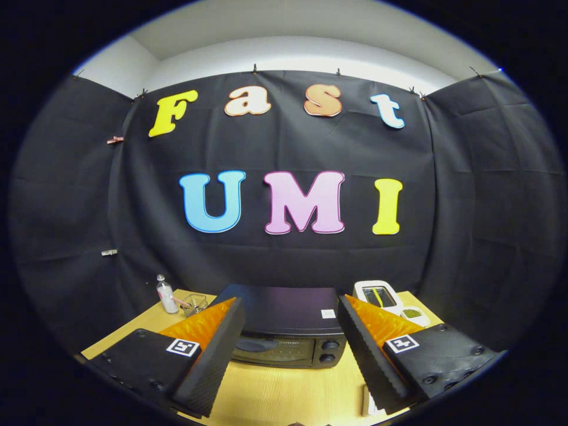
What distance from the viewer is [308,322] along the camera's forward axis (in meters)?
0.341

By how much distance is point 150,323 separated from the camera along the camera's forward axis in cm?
47.3

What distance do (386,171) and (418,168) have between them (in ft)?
0.751

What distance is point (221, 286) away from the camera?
2.725 ft

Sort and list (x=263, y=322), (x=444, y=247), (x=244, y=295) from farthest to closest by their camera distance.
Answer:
(x=444, y=247), (x=244, y=295), (x=263, y=322)

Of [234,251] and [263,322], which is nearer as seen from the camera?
[263,322]

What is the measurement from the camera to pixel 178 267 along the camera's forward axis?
80.6 cm

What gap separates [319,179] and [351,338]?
805mm

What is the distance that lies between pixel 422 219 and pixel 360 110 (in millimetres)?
752

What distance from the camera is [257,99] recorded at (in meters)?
0.835

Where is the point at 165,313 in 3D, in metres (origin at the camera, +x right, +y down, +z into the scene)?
(-0.482, 0.453, 0.567)

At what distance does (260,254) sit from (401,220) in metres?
0.717

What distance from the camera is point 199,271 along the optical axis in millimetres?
820

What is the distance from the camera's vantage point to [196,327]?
0.086 m

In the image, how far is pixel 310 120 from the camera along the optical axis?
846 mm

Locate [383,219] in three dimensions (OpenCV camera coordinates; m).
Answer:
(0.479, 0.030, 0.846)

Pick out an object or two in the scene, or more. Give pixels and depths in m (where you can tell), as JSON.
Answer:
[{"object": "small clear bottle", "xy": [165, 294]}, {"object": "screen", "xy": [377, 296], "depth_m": 0.472}, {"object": "wooden table", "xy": [282, 390]}, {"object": "wire basket", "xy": [194, 304]}, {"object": "black toaster oven", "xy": [287, 331], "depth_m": 0.312}]

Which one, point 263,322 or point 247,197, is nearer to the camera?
point 263,322
